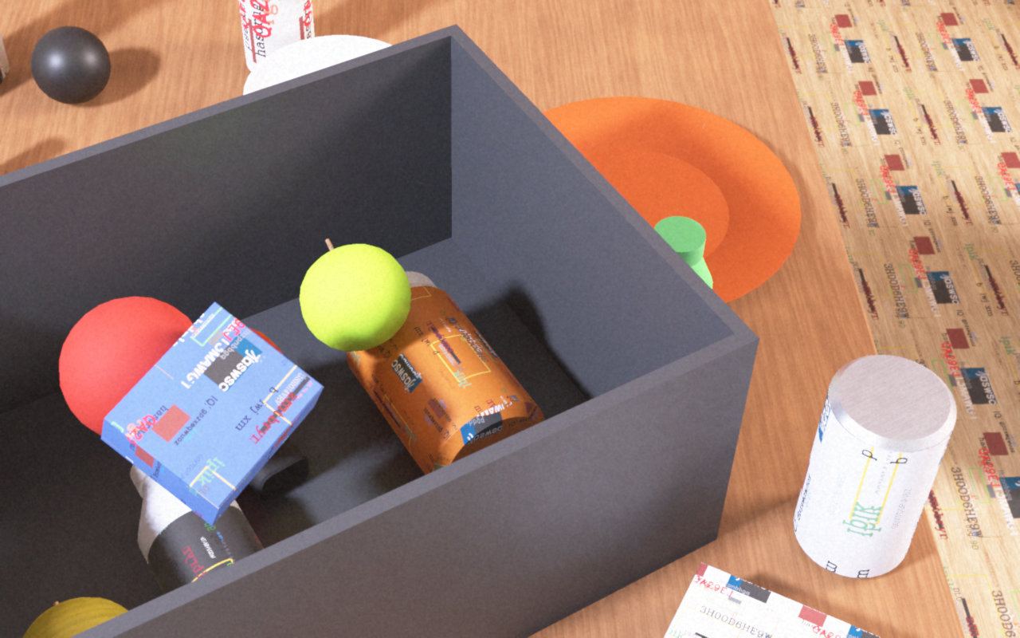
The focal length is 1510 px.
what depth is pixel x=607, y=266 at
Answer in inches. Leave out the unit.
33.2
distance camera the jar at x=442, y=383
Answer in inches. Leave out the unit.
33.3
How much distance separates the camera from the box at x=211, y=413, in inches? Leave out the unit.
28.7
